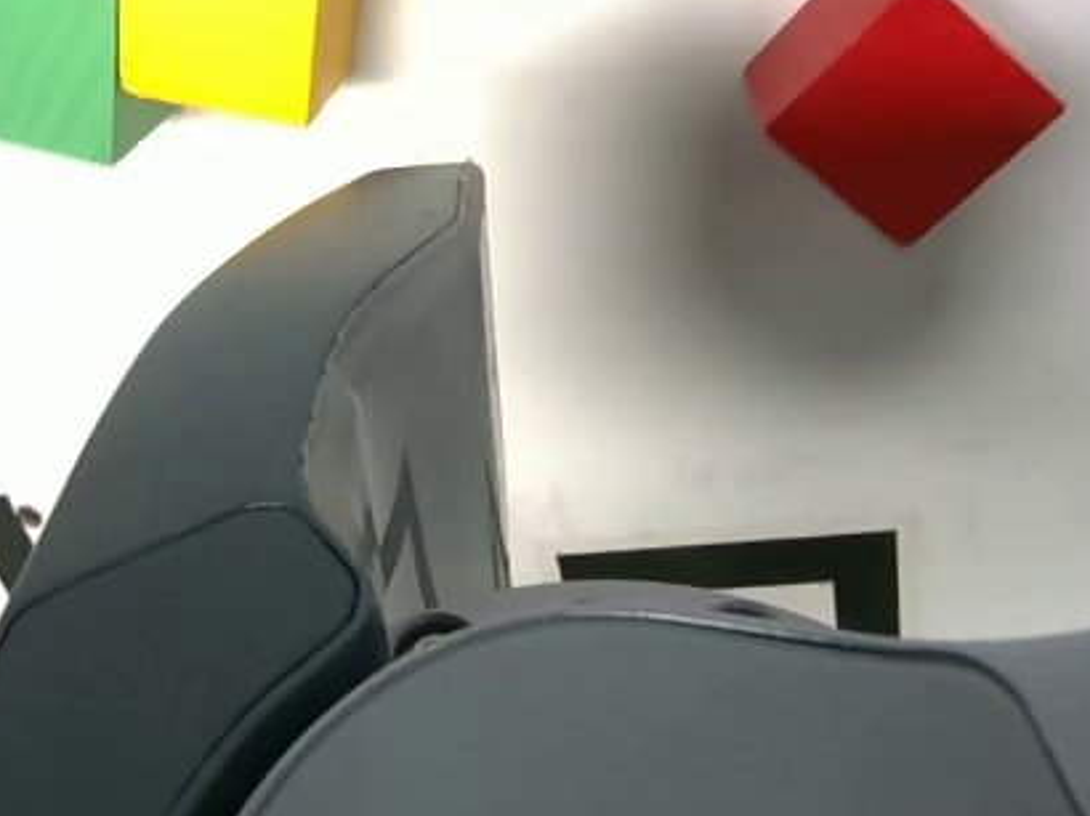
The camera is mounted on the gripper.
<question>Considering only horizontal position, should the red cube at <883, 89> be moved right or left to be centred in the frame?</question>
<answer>left</answer>
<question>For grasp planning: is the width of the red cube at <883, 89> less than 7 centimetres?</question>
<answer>yep</answer>
